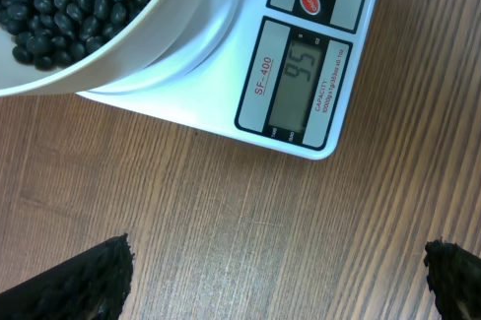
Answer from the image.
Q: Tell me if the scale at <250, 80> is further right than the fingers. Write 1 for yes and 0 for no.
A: 0
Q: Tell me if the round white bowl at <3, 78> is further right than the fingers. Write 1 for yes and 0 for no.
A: 0
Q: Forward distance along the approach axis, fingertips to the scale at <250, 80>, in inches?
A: 4.4 in
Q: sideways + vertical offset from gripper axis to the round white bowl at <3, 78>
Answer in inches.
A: 5.2 in to the left / 1.4 in up
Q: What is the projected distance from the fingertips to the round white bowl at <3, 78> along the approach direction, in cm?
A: 7.5 cm
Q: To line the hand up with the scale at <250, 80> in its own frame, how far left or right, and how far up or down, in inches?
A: 0.8 in to the left / 0.9 in up
